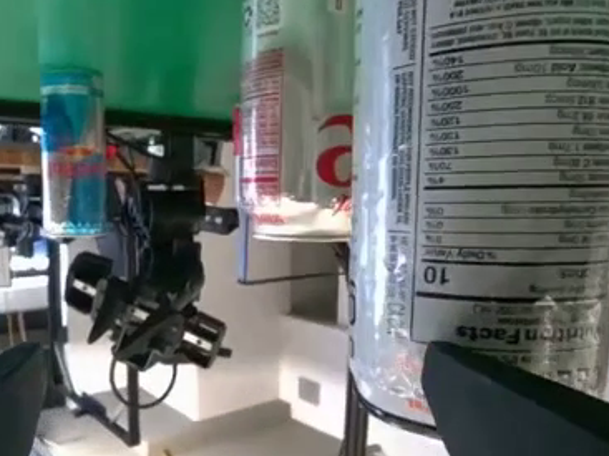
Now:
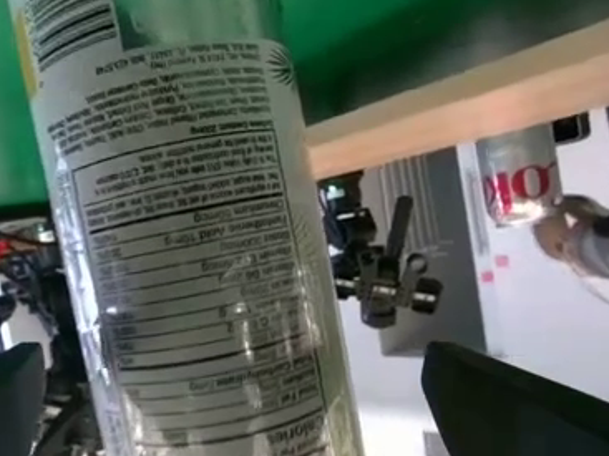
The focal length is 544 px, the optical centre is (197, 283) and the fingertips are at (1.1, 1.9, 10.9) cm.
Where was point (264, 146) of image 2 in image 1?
out of view
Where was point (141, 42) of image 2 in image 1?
out of view
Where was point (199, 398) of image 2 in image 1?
[509, 222]
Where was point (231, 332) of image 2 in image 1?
[555, 165]
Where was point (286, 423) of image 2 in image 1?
[579, 263]
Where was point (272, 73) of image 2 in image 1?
out of view
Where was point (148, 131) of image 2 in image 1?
out of view
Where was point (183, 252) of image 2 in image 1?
[530, 81]
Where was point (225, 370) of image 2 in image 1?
[541, 200]
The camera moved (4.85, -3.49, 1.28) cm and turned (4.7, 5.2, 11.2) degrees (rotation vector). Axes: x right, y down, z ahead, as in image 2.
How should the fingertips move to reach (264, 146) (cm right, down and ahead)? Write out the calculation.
Same point in image 1: out of view, so can't triangulate
Estimated depth ≈ 10.2 cm
Right of the camera = (x - centre x) × depth / focal length = (264 - 197) × 10.2 / 544 = 1.3 cm
Down from the camera = (y - centre y) × depth / focal length = (146 - 283) × 10.2 / 544 = -2.6 cm
Offset = (right, down, depth) - fingertips = (1.3, -2.6, 10.2) - (1.1, 1.9, 10.9) = (0.2, -4.5, -0.7) cm
Between the fingers? no
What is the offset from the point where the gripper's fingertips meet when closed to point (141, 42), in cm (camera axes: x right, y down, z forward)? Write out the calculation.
Same point in image 1: out of view, so can't triangulate
Estimated depth ≈ 9.7 cm
Right of the camera = (x - centre x) × depth / focal length = (141 - 197) × 9.7 / 544 = -1.0 cm
Down from the camera = (y - centre y) × depth / focal length = (42 - 283) × 9.7 / 544 = -4.3 cm
Offset = (right, down, depth) - fingertips = (-1.0, -4.3, 9.7) - (1.1, 1.9, 10.9) = (-2.1, -6.2, -1.2) cm
Between the fingers? no
